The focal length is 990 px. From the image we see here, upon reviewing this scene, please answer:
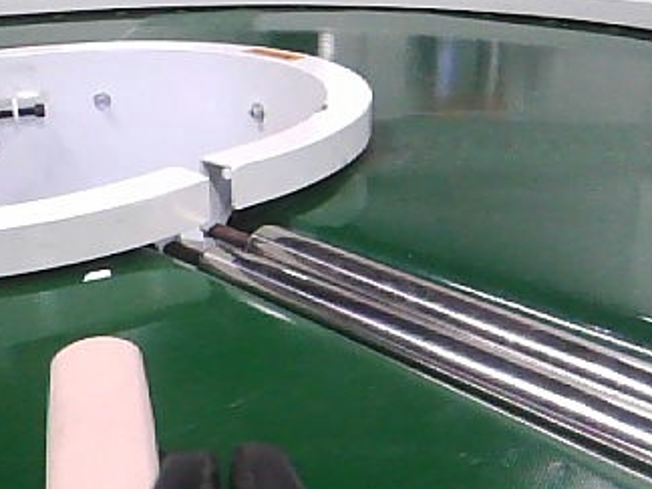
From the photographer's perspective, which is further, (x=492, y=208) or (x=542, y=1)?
(x=542, y=1)

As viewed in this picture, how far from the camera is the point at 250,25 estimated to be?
1.490 meters

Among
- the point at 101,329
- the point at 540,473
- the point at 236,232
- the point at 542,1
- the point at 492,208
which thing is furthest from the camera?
the point at 542,1

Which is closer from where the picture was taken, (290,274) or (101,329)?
(101,329)

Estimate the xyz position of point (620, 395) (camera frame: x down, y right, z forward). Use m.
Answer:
(0.070, 0.135, 0.477)

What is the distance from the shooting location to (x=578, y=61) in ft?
3.799

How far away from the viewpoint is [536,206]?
2.370ft

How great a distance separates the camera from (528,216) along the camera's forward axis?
70.6 centimetres

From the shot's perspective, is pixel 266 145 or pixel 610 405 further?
pixel 266 145

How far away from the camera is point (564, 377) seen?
1.615 feet

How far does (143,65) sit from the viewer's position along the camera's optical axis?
111.2 centimetres

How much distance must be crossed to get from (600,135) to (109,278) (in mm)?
474

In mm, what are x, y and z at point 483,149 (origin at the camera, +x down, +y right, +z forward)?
(-79, 131, 855)

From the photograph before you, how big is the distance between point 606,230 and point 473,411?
0.840ft

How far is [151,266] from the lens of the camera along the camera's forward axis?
2.051ft

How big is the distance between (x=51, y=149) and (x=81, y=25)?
1.642 ft

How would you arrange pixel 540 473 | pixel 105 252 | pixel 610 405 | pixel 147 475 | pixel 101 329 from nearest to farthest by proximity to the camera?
1. pixel 147 475
2. pixel 540 473
3. pixel 610 405
4. pixel 101 329
5. pixel 105 252

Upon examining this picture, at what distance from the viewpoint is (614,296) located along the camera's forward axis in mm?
581

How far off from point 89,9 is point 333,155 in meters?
1.016

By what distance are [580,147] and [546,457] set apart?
1.550 feet

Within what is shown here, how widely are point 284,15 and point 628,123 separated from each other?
0.754 meters

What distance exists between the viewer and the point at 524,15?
57.09 inches

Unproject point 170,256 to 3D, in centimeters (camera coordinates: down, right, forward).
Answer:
(0.8, -10.1, 64.3)
